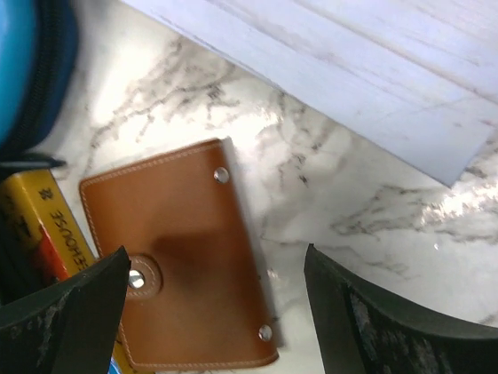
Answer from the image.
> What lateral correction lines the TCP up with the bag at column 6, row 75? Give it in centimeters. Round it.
left: 9
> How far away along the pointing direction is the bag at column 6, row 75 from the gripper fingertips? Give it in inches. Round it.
2
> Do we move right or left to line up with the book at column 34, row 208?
left
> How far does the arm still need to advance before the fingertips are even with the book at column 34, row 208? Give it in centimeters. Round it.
3
